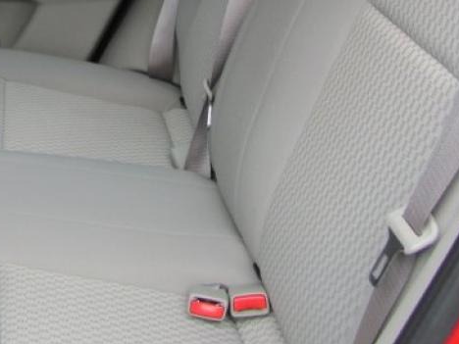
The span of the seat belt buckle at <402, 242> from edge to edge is 0.05 meters.
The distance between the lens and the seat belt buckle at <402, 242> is 1.53 meters.
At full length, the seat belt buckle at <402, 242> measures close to 0.08 meters.
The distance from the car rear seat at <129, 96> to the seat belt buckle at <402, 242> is 0.83 meters.
